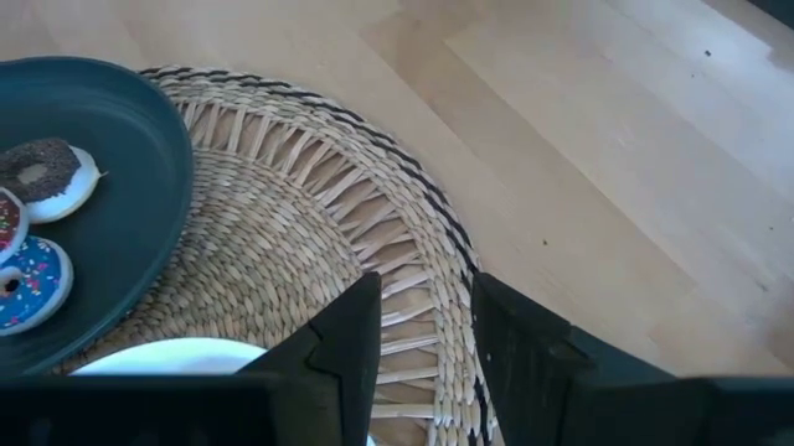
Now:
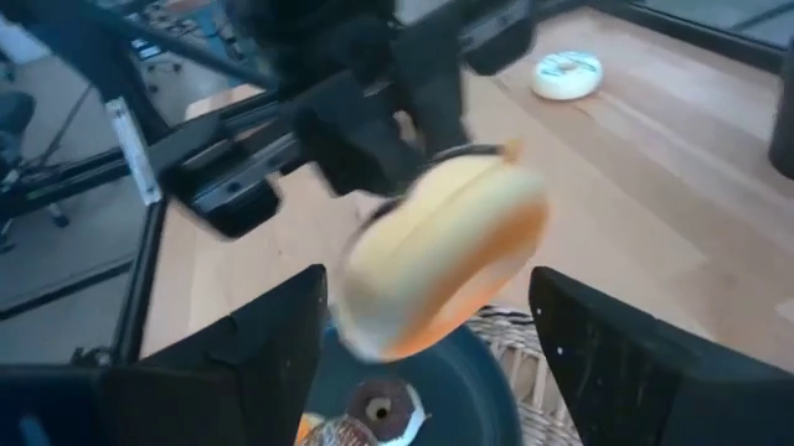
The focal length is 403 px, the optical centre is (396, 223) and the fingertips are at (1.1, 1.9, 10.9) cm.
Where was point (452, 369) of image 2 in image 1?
[130, 123]
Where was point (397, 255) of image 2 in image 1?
out of view
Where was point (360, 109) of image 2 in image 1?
out of view
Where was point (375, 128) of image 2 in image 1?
out of view
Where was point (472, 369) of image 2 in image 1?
[153, 121]
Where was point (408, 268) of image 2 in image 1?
out of view
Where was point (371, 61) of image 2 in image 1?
out of view
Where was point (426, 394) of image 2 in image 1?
[97, 154]
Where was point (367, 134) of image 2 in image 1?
out of view
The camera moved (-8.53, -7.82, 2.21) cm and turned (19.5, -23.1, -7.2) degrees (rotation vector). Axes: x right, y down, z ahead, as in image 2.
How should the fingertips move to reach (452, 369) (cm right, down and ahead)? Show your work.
In image 1: (130, 123)
Lens distortion: small
Without the rotation = (130, 123) rotated by (-19.5, 23.1, 7.2) degrees = (331, 250)
Disparity in x = 331 − 452 = -121 px
Pixels from centre = 331 − 396 = -65 px
Depth = (focal length × move right − pixels from centre × move ahead) / disparity = (403 × (-8.53) − (-65) × 2.21) / (-121) = (-3437.59 − (-143.65)) / (-121) = -3293.94 / (-121) = 27.2 cm
Right of the camera = (x − centre x) × depth / focal length = (452 − 396) × 27.2 / 403 = 3.8 cm
Down from the camera = (y − centre y) × depth / focal length = (369 − 223) × 27.2 / 403 = 9.9 cm
From the fingertips = (right, down, depth) − fingertips = (3.8, 9.9, 27.2) − (1.1, 1.9, 10.9) = (2.7, 8.0, 16.3) cm
Would closing now pinch that exact spot? no
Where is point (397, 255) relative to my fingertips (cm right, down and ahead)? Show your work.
In image 1: out of view, so can't triangulate
Depth ≈ 11.0 cm
Right of the camera = (x − centre x) × depth / focal length = (397 − 396) × 11.0 / 403 = 0.0 cm
Down from the camera = (y − centre y) × depth / focal length = (255 − 223) × 11.0 / 403 = 0.9 cm
From the fingertips = (right, down, depth) − fingertips = (0.0, 0.9, 11.0) − (1.1, 1.9, 10.9) = (-1.1, -1.0, 0.1) cm
Would closing now pinch that exact spot? yes
